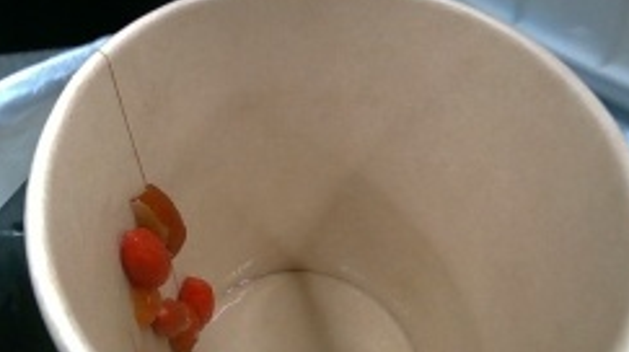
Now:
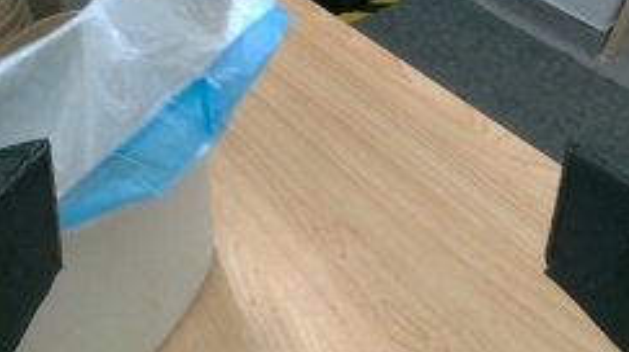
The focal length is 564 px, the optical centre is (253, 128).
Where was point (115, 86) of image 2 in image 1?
out of view
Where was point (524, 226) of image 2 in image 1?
out of view
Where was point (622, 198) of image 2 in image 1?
on the gripper
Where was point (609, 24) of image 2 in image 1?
out of view
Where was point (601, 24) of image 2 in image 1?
out of view
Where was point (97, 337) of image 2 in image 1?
out of view
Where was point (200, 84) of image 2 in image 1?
out of view
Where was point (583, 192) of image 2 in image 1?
on the gripper
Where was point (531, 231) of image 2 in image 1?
out of view
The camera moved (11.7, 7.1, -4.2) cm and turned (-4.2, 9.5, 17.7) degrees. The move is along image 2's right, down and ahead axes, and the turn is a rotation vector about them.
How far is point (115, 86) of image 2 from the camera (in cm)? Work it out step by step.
Same point in image 1: out of view, so can't triangulate
Depth by eye ~ 17.4 cm
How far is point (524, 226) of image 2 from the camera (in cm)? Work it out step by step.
Same point in image 1: out of view, so can't triangulate
Depth by eye ~ 39.4 cm
